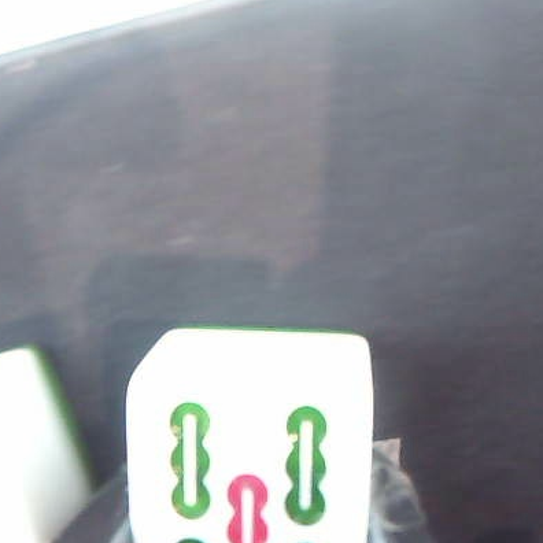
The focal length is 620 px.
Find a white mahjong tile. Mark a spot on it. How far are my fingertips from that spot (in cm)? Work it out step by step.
Where the fingertips would meet: pixel (259, 478), depth: about 9.5 cm
White mahjong tile: pixel (248, 423), depth: about 8.0 cm
Forward = object depth - fingertip depth = 8.0 - 9.5 = -1.5 cm
Right of the fingertips: about 0.0 cm
Down from the fingertips: about -1.3 cm
Distance = sqrt(forward^2 + right^2 + down^2) = sqrt((-1.5)^2 + 0.0^2 + (-1.3)^2) = 2.0 cm
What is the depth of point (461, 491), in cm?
10.4
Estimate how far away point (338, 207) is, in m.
0.10
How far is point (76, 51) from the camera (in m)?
0.10
